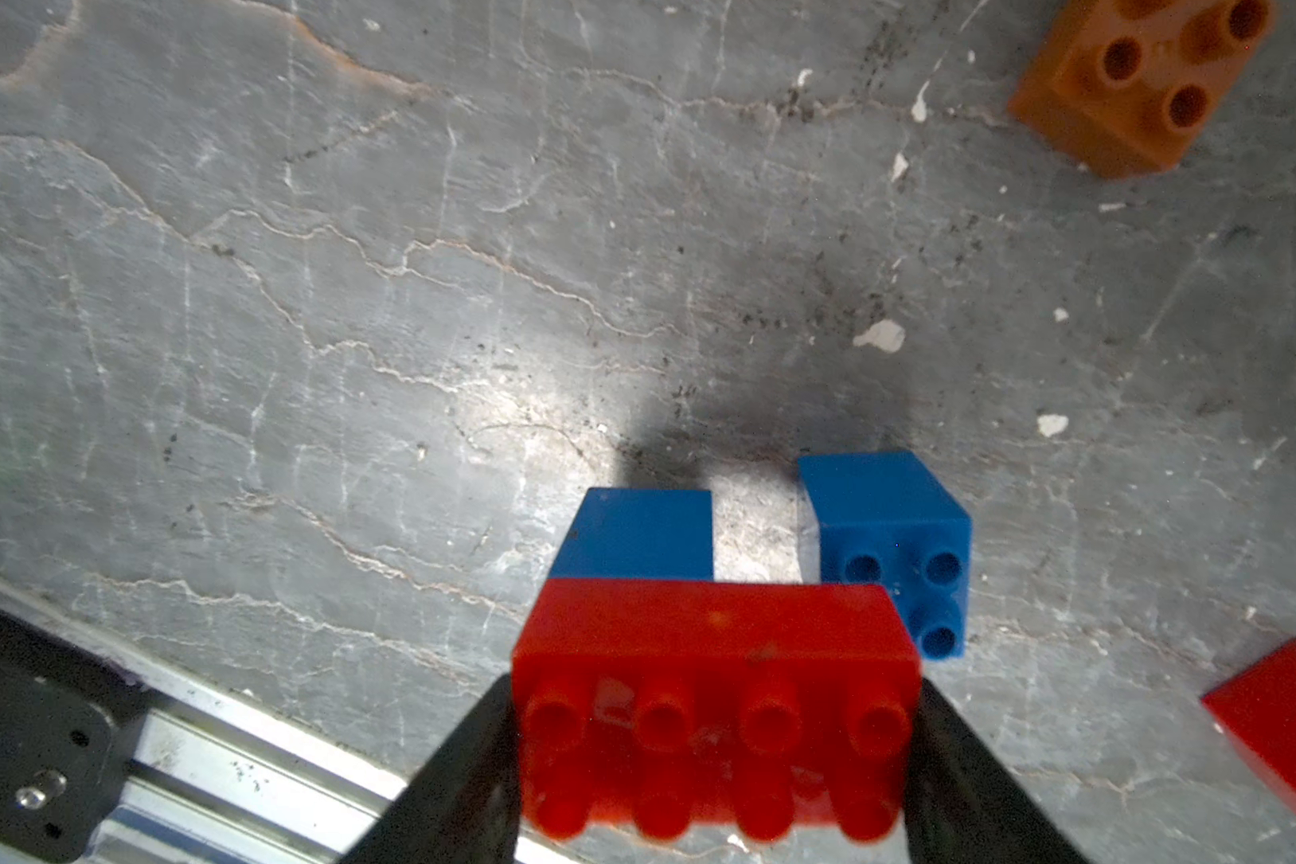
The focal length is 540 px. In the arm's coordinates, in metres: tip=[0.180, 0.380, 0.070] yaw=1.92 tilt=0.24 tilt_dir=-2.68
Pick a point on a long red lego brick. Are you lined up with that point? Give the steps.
Long red lego brick: at (715, 662)
Where the gripper would land: (722, 700)
Gap right in the image: about -0.001 m
Gap up in the image: about 0.016 m
Image right, in the arm's axes = (cos(yaw), sin(yaw)) = (cos(1.92), sin(1.92)) = (-0.342, 0.940)
Image up, in the arm's axes = (-sin(yaw), cos(yaw)) = (-0.940, -0.342)
Move = gap right * image right + gap up * image up = -0.001 * (-0.342, 0.940) + 0.016 * (-0.940, -0.342) = (-0.015, -0.006) m
Goal = tip + move = (0.180, 0.380) + (-0.015, -0.006) = (0.165, 0.374) m
Distance to move = sqrt((-0.015)^2 + (-0.006)^2) = 0.016 m
Lined up (within 0.02 m)? 0.016 < 0.02, so yes
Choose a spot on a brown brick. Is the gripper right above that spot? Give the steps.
Brown brick: at (1141, 48)
Where the gripper would land: (722, 700)
Gap right in the image: about 0.080 m
Gap up in the image: about 0.108 m
Image right, in the arm's axes = (cos(yaw), sin(yaw)) = (cos(1.92), sin(1.92)) = (-0.342, 0.940)
Image up, in the arm's axes = (-sin(yaw), cos(yaw)) = (-0.940, -0.342)
Move = gap right * image right + gap up * image up = 0.080 * (-0.342, 0.940) + 0.108 * (-0.940, -0.342) = (-0.129, 0.038) m
Goal = tip + move = (0.180, 0.380) + (-0.129, 0.038) = (0.051, 0.418) m
Distance to move = sqrt((-0.129)^2 + 0.038^2) = 0.134 m
Lined up (within 0.02 m)? 0.134 >= 0.02, so no
